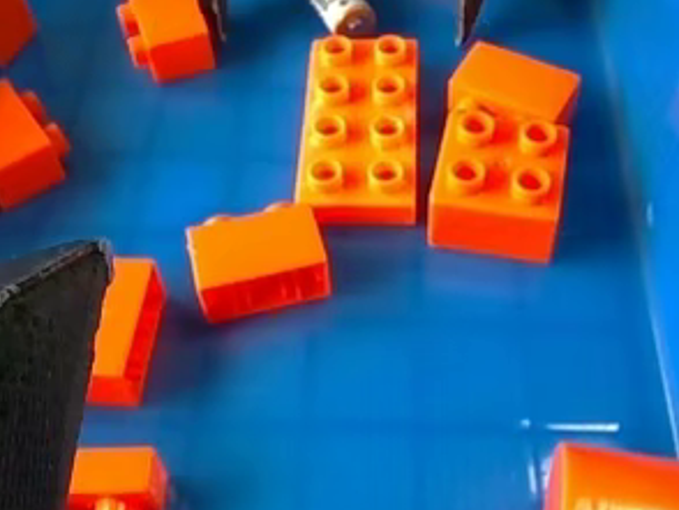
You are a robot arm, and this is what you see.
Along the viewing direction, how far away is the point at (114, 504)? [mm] 176 mm.
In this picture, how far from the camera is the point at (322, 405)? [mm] 199 mm.
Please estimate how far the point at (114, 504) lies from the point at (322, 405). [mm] 48 mm.
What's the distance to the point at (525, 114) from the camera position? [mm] 227 mm.
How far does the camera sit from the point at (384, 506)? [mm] 186 mm.
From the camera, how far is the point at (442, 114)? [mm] 245 mm.
